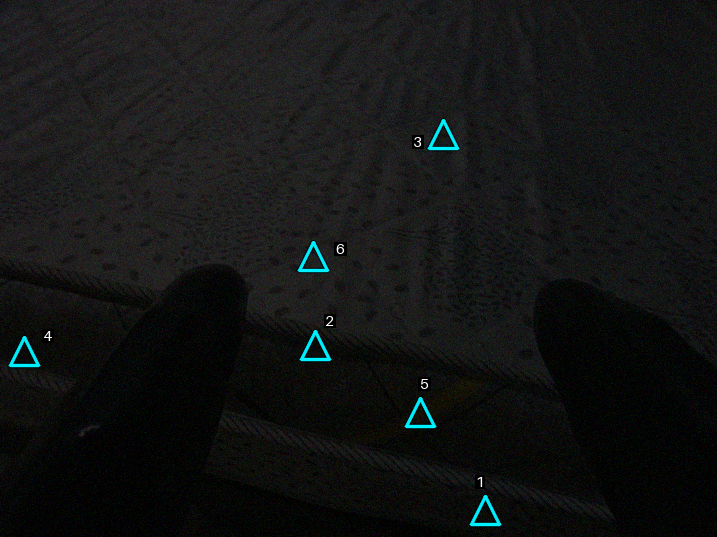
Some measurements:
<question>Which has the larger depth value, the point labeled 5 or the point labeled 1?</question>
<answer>the point labeled 1</answer>
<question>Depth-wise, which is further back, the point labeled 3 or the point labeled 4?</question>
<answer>the point labeled 3</answer>
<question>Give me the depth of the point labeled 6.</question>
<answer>10.6 inches</answer>
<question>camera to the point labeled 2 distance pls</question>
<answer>9.2 inches</answer>
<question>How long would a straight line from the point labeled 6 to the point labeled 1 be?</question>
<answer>7.5 inches</answer>
